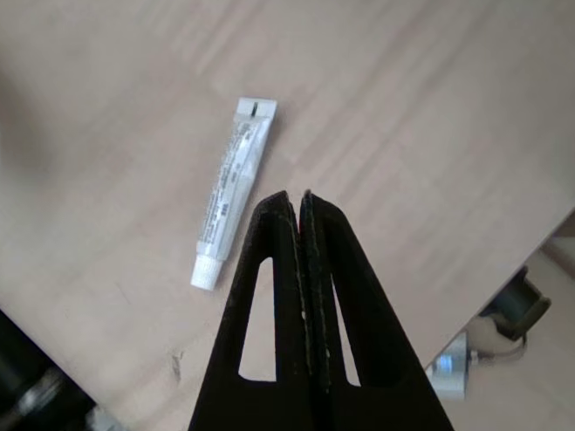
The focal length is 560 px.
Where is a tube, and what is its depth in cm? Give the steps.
Location: (255, 112)
Edge pixels: (202, 288), (259, 100)
Apparent size = √((259 − 202)² + (288 − 100)²) = 196 px
True size ≈ 7.4 cm
Distance = focal length × true size / apparent size = 560 × 7.4 / 196 = 21.1 cm
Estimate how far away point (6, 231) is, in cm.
22.5
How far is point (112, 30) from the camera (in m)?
0.23
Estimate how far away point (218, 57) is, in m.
0.22
